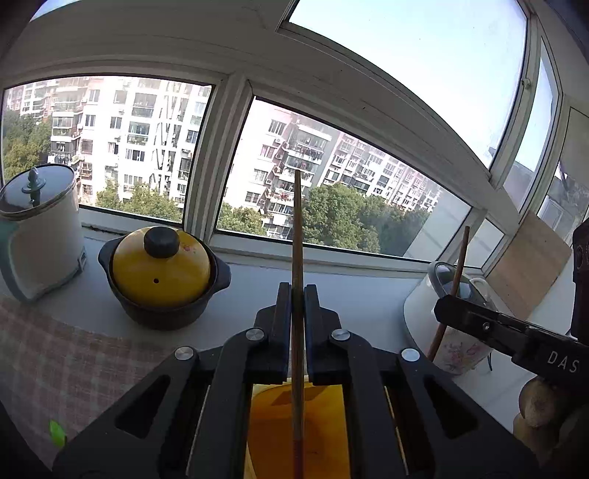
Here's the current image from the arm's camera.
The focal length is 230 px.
whats closer to the camera the point at (348, 350) or the point at (402, 241)
Answer:
point at (348, 350)
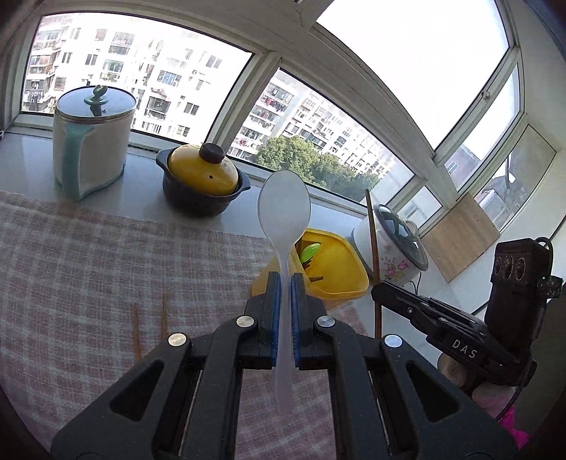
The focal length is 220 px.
whats closer to the camera the point at (417, 119) or the point at (449, 230)
Answer:
point at (417, 119)
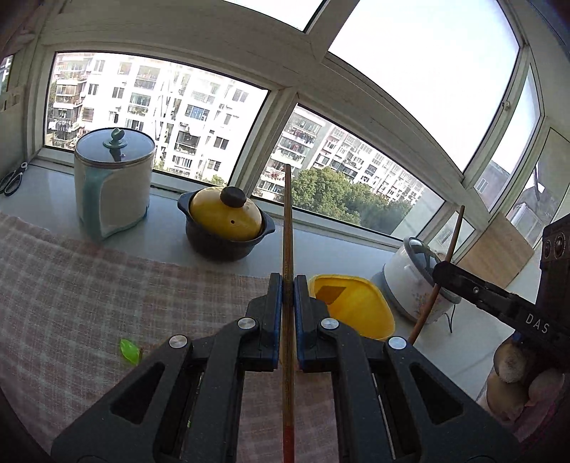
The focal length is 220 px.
whats closer to the camera the point at (465, 224) or the point at (302, 134)
Answer:
point at (302, 134)
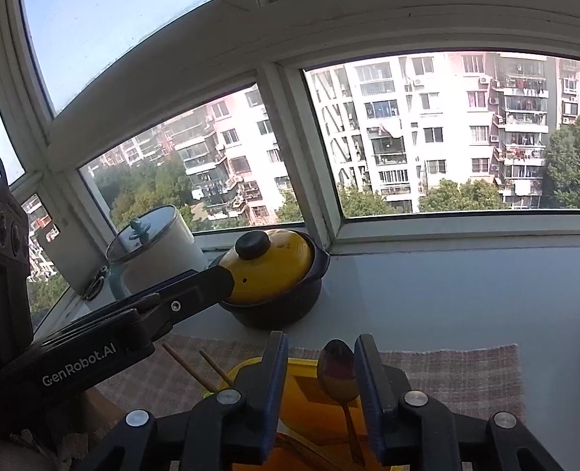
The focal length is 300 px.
whats closer to the camera the point at (378, 235) or the point at (494, 93)
Answer:
point at (494, 93)
